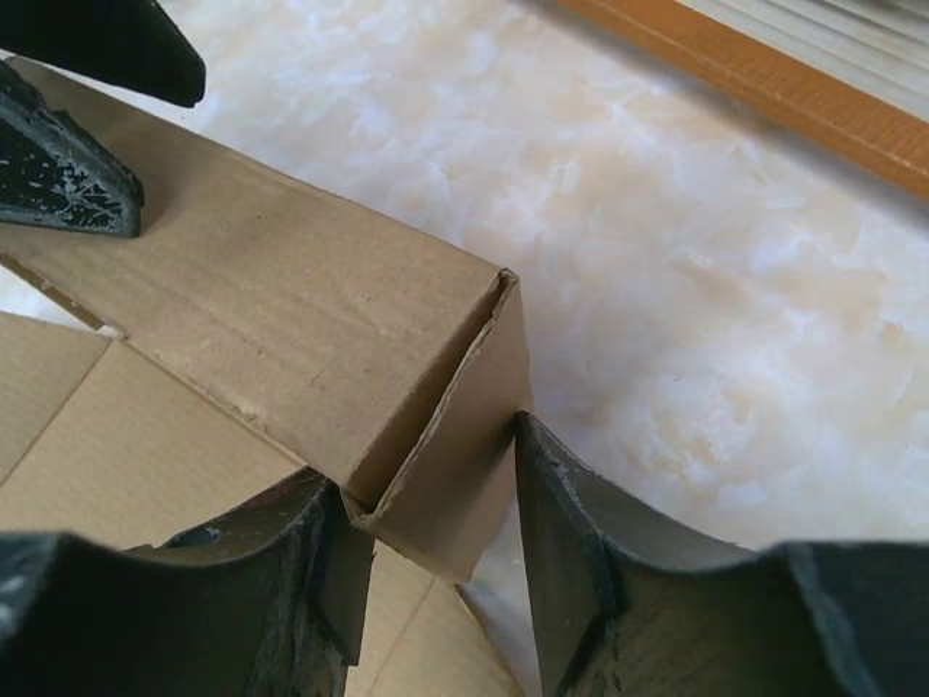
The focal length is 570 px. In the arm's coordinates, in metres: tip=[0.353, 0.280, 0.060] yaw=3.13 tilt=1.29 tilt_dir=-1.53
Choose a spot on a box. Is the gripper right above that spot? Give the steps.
Box: pixel (276, 311)
Spot straight below the gripper: (450, 430)
Gap right in the picture ≈ -0.024 m
Gap up in the picture ≈ 0.011 m
Picture right, in the arm's axes = (cos(yaw), sin(yaw)) = (cos(3.13), sin(3.13)) = (-1.000, 0.012)
Picture up, in the arm's axes = (-sin(yaw), cos(yaw)) = (-0.012, -1.000)
Move = gap right × picture right + gap up × picture up = -0.024 × (-1.000, 0.012) + 0.011 × (-0.012, -1.000) = (0.024, -0.011) m
Goal = tip + move = (0.353, 0.280) + (0.024, -0.011) = (0.377, 0.269) m
Distance to move = √(0.024² + (-0.011)²) = 0.026 m
Lined up (within 0.02 m)? 0.026 ≥ 0.02, so no
